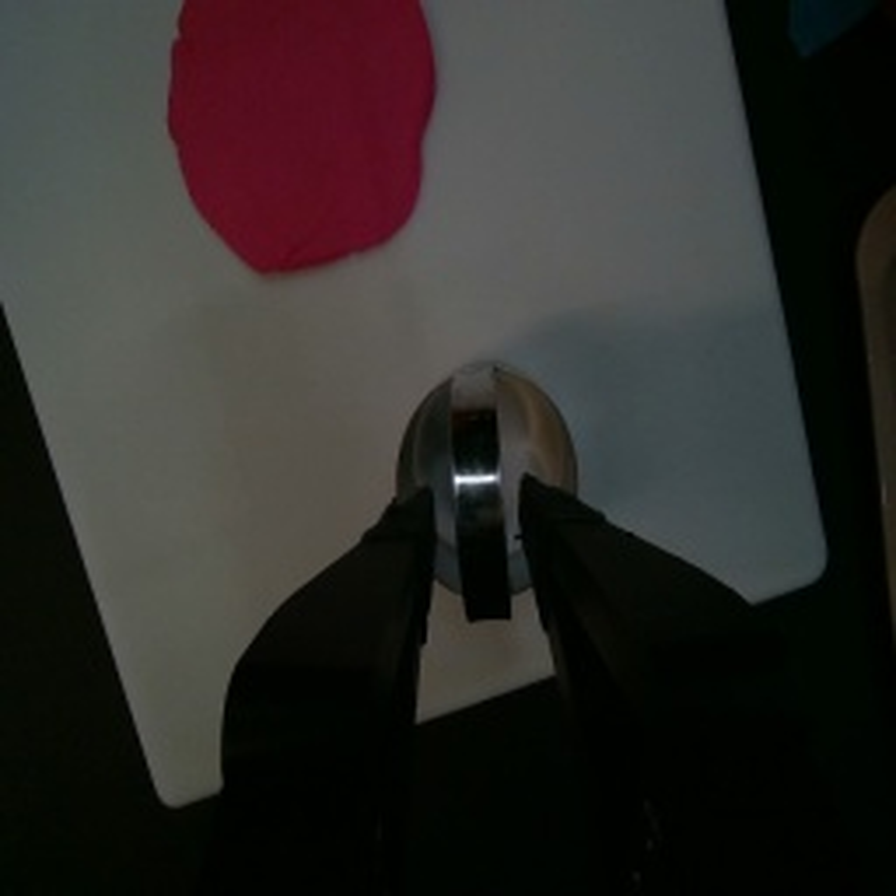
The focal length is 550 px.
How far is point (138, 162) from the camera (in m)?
0.186
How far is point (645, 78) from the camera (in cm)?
17.6
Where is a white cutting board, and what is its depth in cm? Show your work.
Pixel: (586, 222)
Edges: (41, 412), (770, 273)
Apparent size = sqrt((770 - 41)^2 + (412 - 273)^2) = 742 px
True size ≈ 25.8 cm
Distance = focal length * true size / apparent size = 550 * 25.8 / 742 = 19.1 cm
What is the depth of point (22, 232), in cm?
19.0
